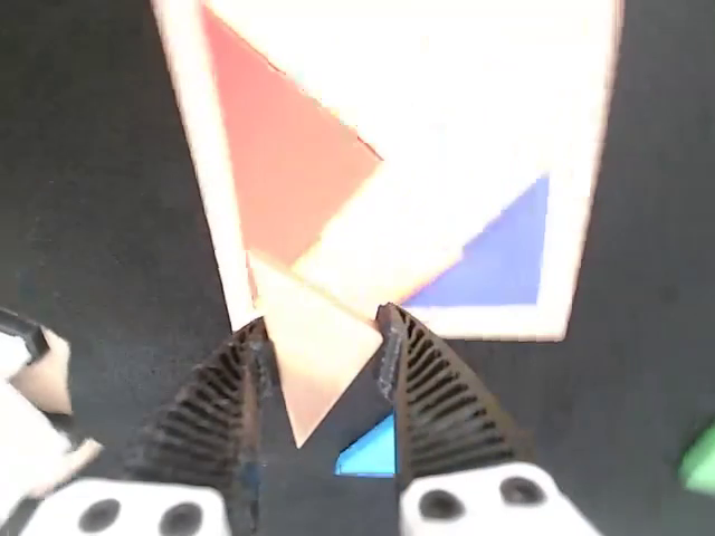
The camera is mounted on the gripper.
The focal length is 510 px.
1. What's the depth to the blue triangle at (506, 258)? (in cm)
That's 18.3 cm.
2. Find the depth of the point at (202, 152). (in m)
The camera is 0.163 m from the point at (202, 152).
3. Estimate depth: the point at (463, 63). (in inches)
I'd estimate 6.0 in.
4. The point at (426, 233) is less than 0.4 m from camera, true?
Yes.
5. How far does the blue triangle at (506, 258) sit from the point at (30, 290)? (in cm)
It comes to 17.8 cm.
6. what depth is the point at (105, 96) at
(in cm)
Depth: 15.9 cm.
